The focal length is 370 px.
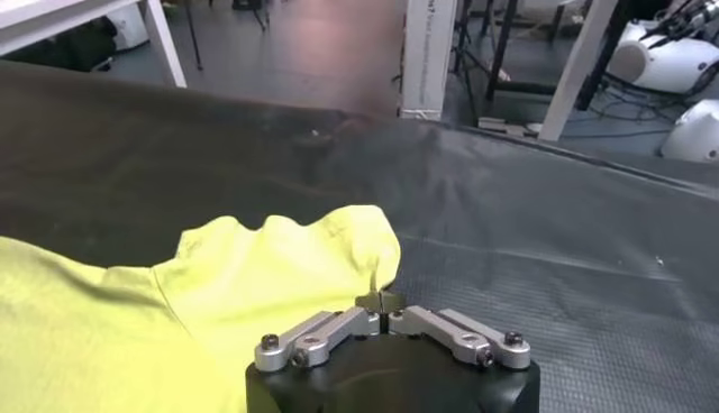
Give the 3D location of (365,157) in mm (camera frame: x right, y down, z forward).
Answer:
(3, -54, 365)

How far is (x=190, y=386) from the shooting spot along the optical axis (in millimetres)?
212

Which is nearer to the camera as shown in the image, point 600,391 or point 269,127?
point 600,391

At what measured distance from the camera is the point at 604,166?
340 mm

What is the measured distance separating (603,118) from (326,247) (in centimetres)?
210.1

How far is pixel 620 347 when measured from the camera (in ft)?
0.719

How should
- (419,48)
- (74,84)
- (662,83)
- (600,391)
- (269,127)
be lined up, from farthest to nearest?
(662,83) > (419,48) > (74,84) > (269,127) > (600,391)

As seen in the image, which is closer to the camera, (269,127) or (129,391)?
(129,391)

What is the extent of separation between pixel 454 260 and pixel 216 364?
175 mm

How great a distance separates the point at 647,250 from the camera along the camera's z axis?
27.0 cm

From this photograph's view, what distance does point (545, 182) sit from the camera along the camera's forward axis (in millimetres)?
328

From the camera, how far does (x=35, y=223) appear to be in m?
0.318

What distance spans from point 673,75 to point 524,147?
225.9 cm

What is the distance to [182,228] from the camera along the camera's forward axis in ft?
1.001

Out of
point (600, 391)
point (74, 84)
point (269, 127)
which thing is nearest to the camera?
point (600, 391)

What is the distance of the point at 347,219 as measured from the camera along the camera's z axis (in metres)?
0.284

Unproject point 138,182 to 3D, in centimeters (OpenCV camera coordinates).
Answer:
(-21.5, -2.9, 35.3)

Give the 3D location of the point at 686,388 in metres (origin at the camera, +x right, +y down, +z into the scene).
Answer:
(0.178, 0.097, 0.201)

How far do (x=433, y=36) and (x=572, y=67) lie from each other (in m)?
0.497

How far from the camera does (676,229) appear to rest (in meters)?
0.282

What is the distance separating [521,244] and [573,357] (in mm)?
88

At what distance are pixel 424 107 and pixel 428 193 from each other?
0.783 meters
